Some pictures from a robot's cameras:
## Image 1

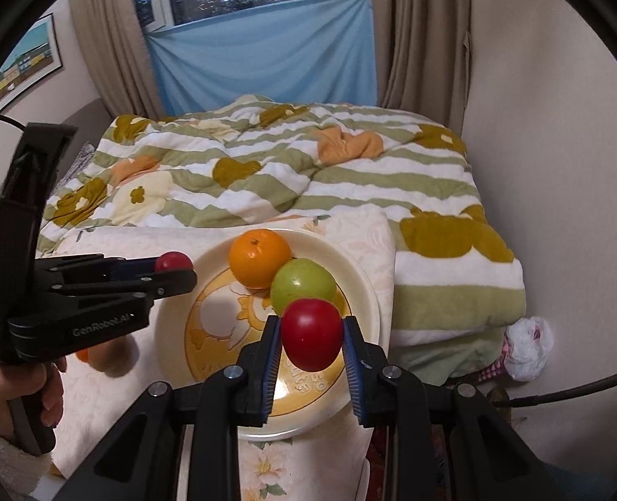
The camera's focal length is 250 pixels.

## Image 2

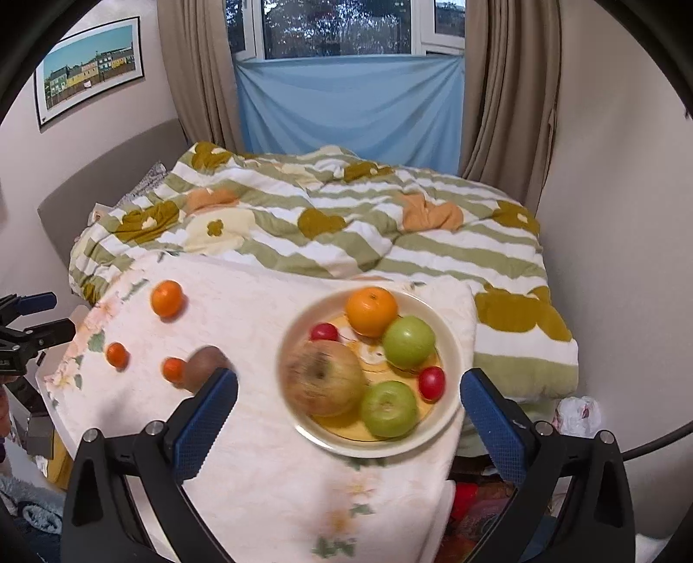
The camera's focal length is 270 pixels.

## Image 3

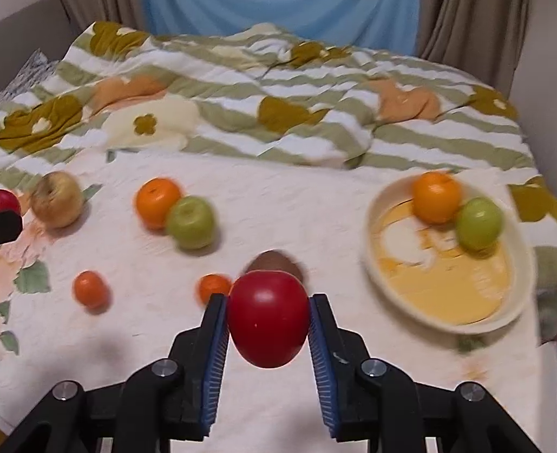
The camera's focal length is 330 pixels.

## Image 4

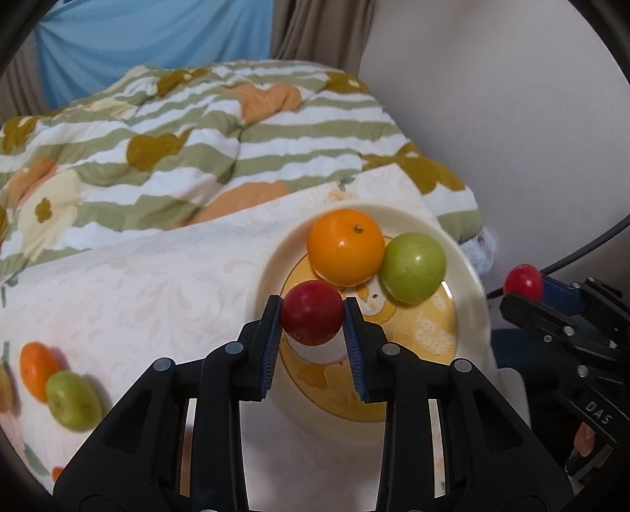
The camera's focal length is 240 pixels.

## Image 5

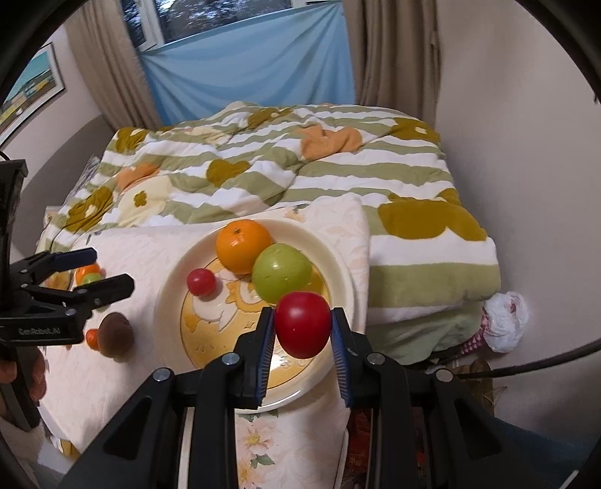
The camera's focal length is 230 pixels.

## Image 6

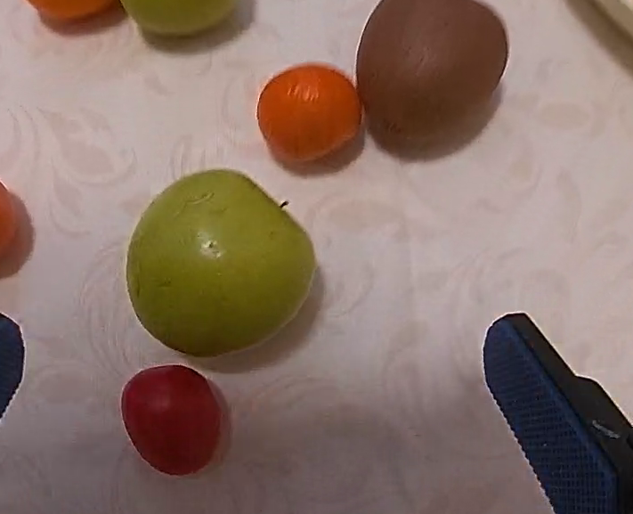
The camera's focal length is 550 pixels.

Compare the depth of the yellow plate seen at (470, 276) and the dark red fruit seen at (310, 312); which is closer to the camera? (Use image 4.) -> The dark red fruit
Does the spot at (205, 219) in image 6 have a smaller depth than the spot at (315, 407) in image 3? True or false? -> True
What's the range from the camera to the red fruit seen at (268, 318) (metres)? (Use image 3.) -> ~0.105 meters
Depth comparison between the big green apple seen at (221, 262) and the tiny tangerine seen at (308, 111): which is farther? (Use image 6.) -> The tiny tangerine
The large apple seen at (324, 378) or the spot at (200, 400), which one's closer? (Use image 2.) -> The spot at (200, 400)
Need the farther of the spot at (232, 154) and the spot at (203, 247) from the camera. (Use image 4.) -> The spot at (232, 154)
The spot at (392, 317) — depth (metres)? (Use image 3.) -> ~0.286 meters
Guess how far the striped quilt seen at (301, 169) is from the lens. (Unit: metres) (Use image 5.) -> ~0.678 meters
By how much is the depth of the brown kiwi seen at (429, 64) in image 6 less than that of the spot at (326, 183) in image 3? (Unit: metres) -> 0.233 meters
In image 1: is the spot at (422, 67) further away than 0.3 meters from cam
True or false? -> True
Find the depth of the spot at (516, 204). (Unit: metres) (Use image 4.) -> ~0.487 meters
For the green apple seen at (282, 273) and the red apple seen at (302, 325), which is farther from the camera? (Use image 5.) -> The green apple
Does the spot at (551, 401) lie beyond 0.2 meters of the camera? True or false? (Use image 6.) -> False
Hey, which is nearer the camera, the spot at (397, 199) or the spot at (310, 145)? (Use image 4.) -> The spot at (397, 199)
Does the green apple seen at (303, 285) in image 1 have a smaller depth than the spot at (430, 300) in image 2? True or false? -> True
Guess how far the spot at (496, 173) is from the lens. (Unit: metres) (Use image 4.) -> ~0.528 meters
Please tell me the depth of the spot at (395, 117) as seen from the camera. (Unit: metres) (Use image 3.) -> ~0.822 meters
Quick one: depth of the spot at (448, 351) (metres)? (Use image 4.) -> ~0.173 meters
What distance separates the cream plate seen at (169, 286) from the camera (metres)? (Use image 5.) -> ~0.224 meters
